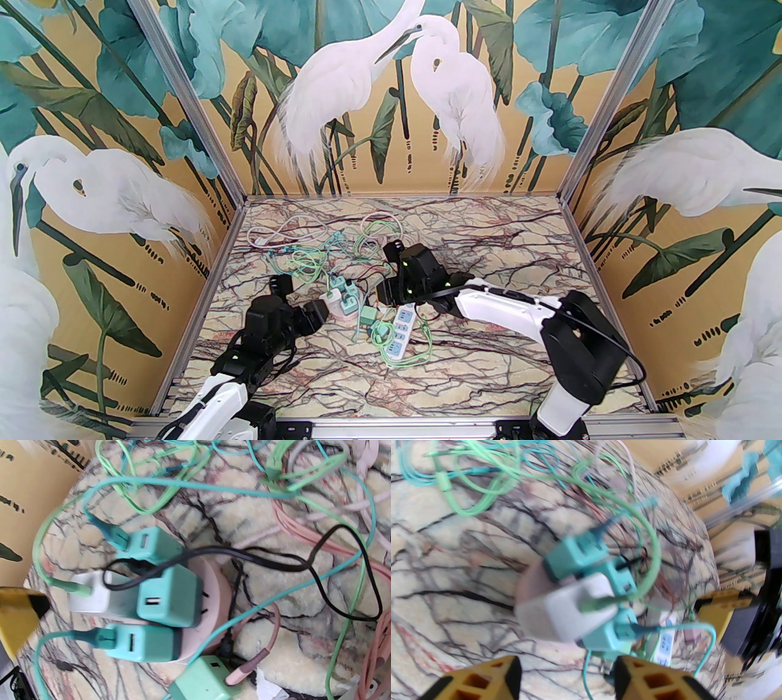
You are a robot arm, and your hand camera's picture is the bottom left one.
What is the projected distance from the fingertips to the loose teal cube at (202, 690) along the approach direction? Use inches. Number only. 2
